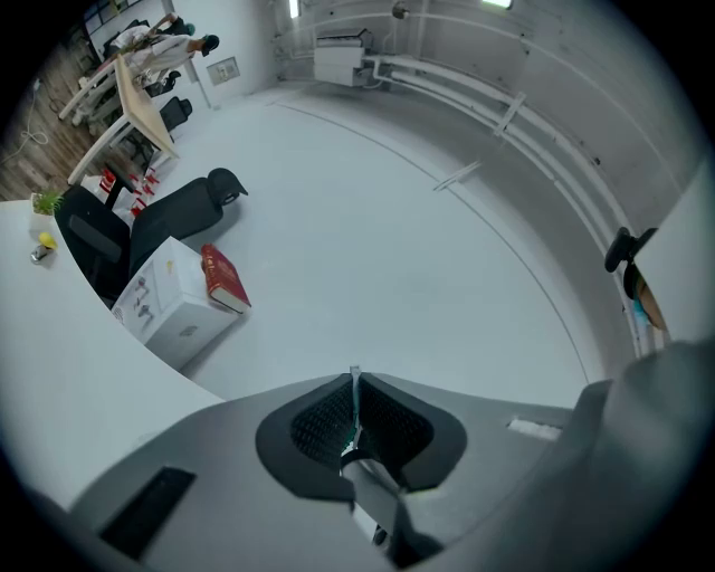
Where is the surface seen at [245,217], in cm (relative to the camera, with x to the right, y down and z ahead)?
(-62.0, -39.9, 81.7)

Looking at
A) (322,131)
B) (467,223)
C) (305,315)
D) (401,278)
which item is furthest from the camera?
(322,131)

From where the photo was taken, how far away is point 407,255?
75.6 centimetres

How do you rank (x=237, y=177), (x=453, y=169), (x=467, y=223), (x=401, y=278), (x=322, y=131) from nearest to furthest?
(x=401, y=278) < (x=467, y=223) < (x=237, y=177) < (x=453, y=169) < (x=322, y=131)

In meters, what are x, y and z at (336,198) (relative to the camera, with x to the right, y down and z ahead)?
(-0.102, -0.493, 0.864)

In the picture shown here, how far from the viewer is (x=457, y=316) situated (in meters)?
0.668

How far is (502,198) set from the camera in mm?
1009

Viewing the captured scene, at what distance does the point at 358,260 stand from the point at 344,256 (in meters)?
0.064

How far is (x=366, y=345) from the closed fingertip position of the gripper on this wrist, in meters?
0.543

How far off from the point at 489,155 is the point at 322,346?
233.5cm

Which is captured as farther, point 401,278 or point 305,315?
point 401,278

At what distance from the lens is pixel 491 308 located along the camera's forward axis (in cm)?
68.2

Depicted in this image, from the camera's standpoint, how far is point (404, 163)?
3.293 ft

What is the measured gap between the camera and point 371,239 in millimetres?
777

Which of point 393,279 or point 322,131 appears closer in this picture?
point 393,279

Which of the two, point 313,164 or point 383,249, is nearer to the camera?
point 383,249

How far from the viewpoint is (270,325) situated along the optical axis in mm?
636

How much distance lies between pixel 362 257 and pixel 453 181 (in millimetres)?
888

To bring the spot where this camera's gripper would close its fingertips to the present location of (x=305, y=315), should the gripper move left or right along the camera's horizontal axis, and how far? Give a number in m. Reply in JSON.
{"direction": "left", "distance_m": 0.207}

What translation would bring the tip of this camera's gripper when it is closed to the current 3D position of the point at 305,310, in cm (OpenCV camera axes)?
(-20.8, 3.6, 55.2)

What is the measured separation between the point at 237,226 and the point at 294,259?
1.435ft

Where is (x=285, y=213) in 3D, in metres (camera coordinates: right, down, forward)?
(-0.372, -0.394, 0.823)

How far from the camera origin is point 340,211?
83.0 cm

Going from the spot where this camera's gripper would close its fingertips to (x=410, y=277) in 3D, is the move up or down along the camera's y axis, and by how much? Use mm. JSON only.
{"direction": "up", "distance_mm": 98}

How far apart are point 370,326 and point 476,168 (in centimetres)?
147.4

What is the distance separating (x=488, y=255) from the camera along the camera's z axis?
778 millimetres

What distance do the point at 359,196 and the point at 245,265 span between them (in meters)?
0.694
